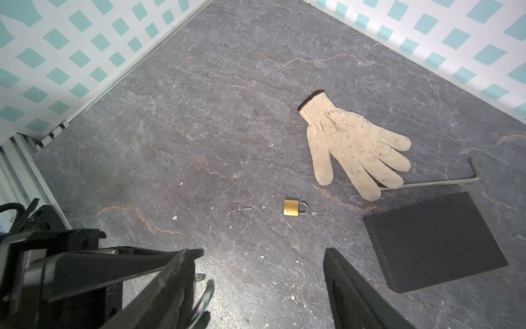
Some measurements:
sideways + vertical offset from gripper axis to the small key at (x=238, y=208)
left 3.4 cm and down 14.1 cm

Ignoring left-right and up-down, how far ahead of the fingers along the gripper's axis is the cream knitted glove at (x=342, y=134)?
~26.8 cm

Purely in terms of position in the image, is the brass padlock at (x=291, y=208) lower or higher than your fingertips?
higher

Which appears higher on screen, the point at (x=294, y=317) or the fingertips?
the fingertips

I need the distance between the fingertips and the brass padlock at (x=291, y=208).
~23.3 cm

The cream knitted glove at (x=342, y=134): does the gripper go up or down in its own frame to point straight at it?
down

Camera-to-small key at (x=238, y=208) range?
~33.6 cm

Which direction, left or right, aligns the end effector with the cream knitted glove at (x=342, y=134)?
right

